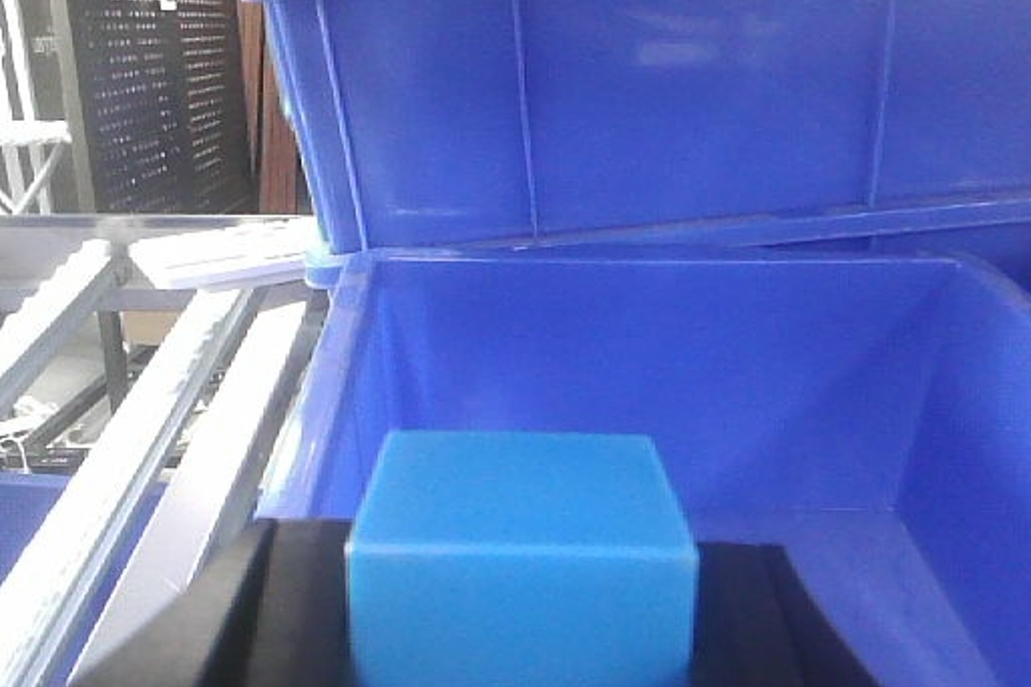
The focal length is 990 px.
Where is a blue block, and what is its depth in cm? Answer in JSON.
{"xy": [525, 563], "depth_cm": 9.8}
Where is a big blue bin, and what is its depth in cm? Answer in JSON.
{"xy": [521, 97], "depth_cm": 53.2}
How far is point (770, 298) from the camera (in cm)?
55.9
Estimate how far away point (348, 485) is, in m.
0.411
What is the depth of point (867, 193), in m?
0.560
